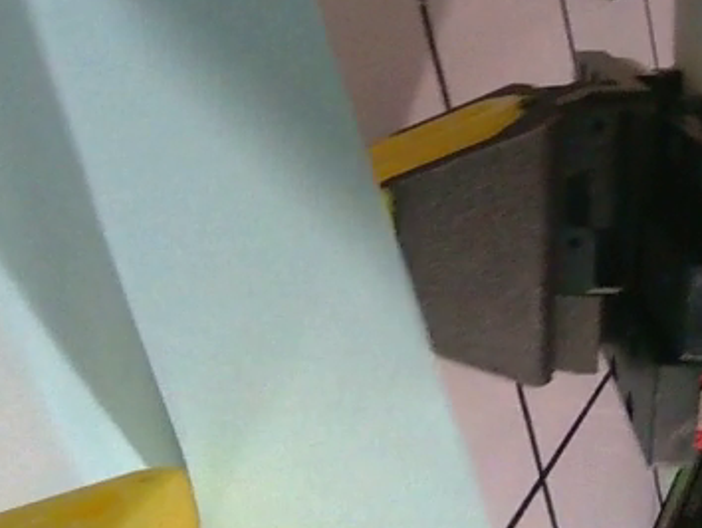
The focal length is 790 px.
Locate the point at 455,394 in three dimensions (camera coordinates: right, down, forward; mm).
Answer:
(33, 41, 248)

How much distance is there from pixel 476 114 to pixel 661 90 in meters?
0.042

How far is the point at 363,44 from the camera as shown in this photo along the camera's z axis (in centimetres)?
21.5

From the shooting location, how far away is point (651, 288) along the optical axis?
15.3cm

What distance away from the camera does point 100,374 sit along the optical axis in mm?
155

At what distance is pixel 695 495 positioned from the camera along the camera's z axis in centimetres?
42.1

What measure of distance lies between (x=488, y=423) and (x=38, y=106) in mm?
179

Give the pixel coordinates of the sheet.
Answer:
[155, 137]

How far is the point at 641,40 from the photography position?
376mm

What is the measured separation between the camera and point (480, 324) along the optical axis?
166 millimetres

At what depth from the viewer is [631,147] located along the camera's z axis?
0.154 metres

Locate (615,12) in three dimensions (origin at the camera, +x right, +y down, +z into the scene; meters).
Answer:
(0.124, -0.118, 0.351)

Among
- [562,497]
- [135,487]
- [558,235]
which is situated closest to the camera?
[135,487]

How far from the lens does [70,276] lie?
0.496ft

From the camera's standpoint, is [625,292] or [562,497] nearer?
[625,292]

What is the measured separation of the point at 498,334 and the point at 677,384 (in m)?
0.038

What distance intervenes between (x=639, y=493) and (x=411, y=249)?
0.272 m

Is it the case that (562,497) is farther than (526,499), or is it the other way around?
(562,497)
